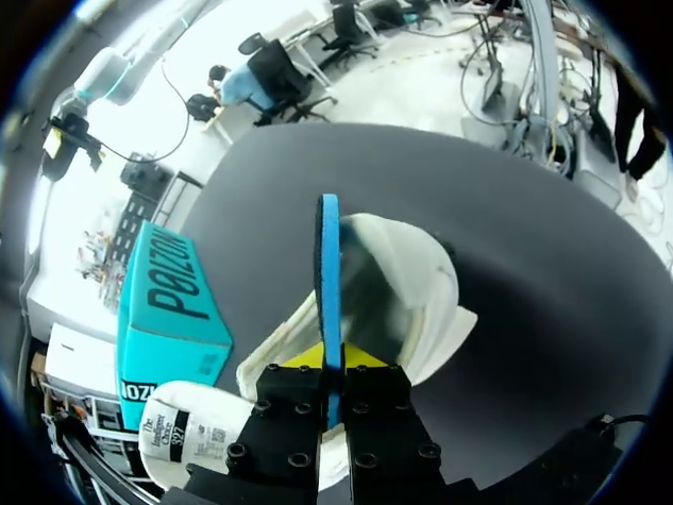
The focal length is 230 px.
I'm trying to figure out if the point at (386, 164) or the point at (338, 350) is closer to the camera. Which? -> The point at (338, 350).
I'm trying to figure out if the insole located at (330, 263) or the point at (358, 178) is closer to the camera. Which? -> The insole located at (330, 263).
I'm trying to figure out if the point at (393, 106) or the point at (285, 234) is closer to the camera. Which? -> The point at (285, 234).
